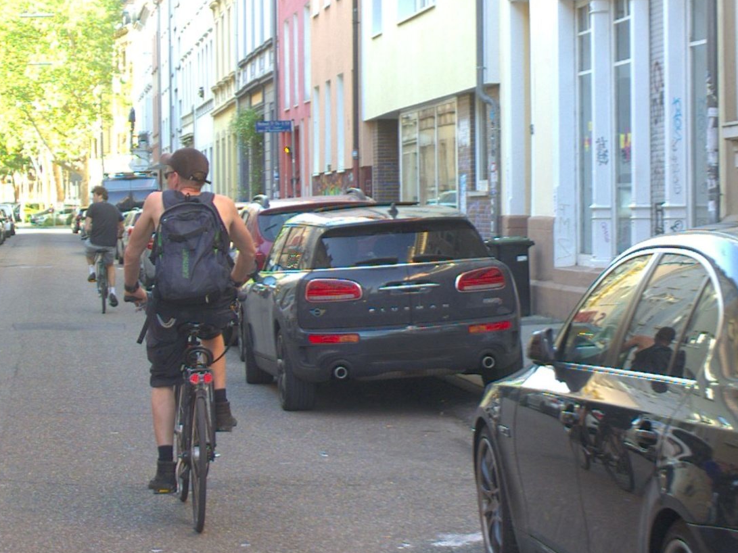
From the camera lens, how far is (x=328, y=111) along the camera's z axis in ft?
167

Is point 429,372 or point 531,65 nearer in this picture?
point 429,372

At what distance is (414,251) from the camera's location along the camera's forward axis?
1677 centimetres

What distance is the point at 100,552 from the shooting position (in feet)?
32.9

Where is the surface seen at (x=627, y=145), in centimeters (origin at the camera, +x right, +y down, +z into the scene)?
(273, -137, 2466)

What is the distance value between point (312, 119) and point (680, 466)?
4512 centimetres

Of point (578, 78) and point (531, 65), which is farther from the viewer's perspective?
point (531, 65)

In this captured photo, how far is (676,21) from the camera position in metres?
22.9

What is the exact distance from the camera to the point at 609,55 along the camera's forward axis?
26336 mm

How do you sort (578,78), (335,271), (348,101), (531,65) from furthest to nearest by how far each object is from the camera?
(348,101), (531,65), (578,78), (335,271)

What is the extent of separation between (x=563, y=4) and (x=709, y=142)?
569 centimetres

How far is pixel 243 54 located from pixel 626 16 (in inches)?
2031

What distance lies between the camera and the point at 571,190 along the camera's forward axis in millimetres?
26671

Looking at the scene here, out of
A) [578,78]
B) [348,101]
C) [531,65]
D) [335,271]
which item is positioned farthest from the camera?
[348,101]

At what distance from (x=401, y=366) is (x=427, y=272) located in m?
0.70

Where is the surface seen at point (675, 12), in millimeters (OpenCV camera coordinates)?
(3018, -2582, 22950)

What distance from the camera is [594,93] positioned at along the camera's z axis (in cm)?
2630

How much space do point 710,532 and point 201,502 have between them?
5.19 meters

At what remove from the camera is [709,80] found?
2176 centimetres

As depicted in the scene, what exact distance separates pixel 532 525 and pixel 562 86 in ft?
60.0

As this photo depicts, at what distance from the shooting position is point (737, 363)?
6.66 meters

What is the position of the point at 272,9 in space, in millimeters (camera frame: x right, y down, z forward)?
(-2700, -7392, 64460)

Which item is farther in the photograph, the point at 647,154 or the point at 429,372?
the point at 647,154
